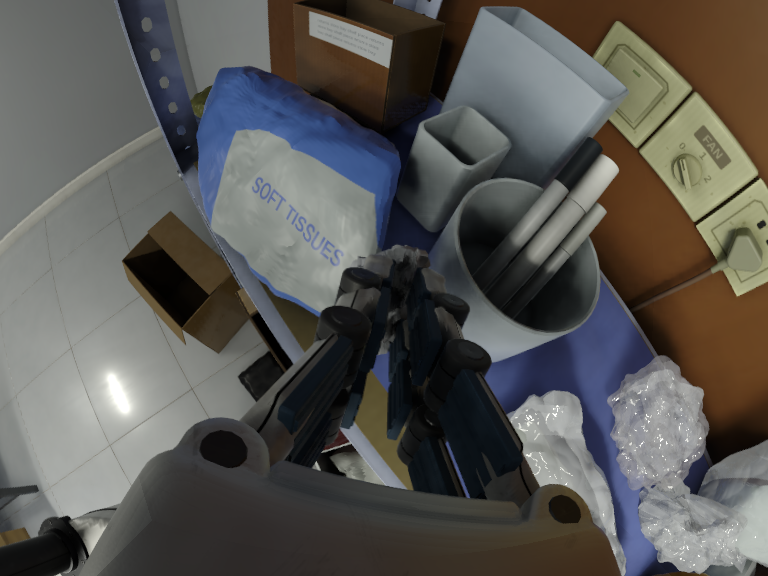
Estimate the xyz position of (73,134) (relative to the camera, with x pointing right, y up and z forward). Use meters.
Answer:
(-1.947, 0.963, 1.369)

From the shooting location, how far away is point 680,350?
0.30m

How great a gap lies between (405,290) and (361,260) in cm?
3.8

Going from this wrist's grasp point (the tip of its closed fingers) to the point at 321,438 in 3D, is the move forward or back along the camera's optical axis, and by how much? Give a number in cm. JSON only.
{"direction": "back", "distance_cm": 5.6}

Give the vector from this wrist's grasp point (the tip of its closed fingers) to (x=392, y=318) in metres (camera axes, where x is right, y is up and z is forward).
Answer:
(0.001, 0.002, 0.012)

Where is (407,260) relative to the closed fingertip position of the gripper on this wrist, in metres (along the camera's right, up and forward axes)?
(0.008, 0.030, 0.013)

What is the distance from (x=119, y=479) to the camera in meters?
1.18

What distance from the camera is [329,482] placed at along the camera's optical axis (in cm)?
5.0

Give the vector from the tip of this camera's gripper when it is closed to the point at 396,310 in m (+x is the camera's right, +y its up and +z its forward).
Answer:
(0.002, 0.007, 0.002)

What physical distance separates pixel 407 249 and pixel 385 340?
0.144 feet

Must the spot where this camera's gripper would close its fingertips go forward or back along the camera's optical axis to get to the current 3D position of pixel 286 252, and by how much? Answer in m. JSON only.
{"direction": "forward", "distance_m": 0.074}

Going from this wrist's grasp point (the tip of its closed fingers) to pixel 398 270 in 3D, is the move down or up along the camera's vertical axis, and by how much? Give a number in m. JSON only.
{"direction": "up", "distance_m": 0.025}

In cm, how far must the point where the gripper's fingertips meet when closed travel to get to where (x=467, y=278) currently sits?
5.5

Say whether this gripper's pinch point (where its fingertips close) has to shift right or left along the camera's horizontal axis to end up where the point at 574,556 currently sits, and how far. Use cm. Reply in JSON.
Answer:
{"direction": "right", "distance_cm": 2.8}

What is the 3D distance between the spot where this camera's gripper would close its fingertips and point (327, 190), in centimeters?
10.5

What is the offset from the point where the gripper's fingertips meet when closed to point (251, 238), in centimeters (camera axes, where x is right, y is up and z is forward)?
(-9.6, 5.2, 8.1)

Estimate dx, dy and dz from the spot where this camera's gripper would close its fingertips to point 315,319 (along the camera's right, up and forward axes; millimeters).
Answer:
(-53, -6, 100)

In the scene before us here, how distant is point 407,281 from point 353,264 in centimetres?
4.4

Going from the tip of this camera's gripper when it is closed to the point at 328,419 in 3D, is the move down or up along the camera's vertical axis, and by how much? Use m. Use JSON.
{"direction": "down", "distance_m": 0.022}

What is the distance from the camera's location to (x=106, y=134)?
5.167ft
